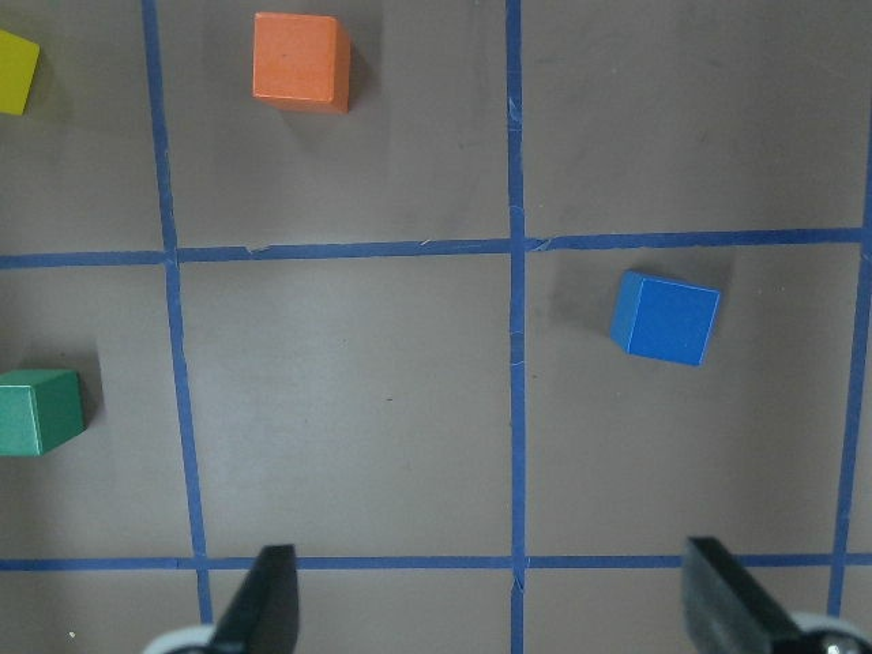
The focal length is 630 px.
**The blue block closer than 18 cm to the fingertips?**
No

